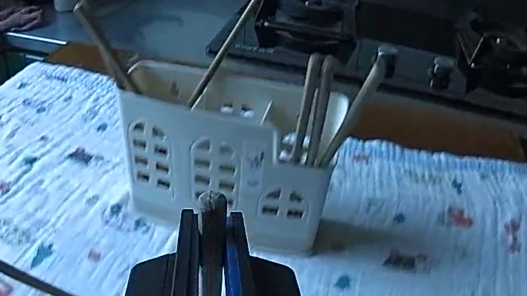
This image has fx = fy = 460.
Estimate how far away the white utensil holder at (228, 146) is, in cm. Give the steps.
Real size ≈ 18.3 cm
Opposite edges: (123, 128), (330, 177)
Size in pixels = √((330 - 123)² + (177 - 128)²) = 213 px
Distance = focal length × real size / size in pixels = 460 × 18.3 / 213 = 39.5 cm
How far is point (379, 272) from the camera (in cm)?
38.8
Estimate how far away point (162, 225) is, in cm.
44.3
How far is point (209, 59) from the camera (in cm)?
78.8
